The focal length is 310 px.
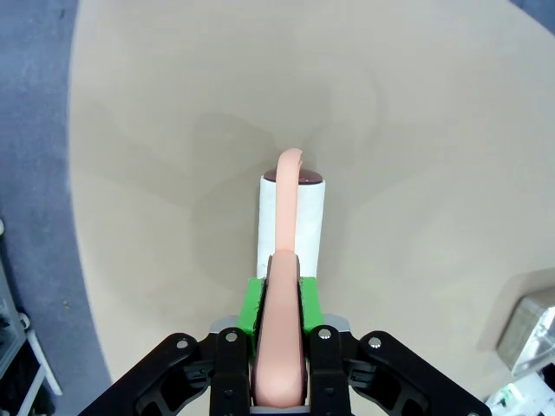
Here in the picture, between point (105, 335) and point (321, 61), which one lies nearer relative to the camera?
point (321, 61)

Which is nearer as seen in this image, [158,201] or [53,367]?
[158,201]

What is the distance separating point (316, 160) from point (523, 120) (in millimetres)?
254

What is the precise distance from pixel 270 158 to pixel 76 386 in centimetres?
189.0

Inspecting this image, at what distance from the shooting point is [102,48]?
0.604ft

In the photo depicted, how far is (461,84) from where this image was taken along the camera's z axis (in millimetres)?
240

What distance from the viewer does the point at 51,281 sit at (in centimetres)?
114.4

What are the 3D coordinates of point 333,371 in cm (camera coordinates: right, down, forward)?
(1.7, 4.9, 8.8)

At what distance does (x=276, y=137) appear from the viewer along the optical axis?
8.98 inches

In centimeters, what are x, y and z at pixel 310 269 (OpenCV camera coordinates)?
(2.3, 3.8, 20.8)

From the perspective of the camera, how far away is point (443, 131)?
9.85 inches

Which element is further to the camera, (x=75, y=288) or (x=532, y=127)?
(x=75, y=288)

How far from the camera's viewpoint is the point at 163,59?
19.6 centimetres

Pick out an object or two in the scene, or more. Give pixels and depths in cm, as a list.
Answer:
- lint roller [310, 223]: 19.7 cm

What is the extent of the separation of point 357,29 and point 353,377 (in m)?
0.234

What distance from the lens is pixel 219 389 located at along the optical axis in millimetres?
83

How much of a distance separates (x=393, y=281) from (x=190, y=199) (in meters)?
0.202

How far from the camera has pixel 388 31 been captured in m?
0.216
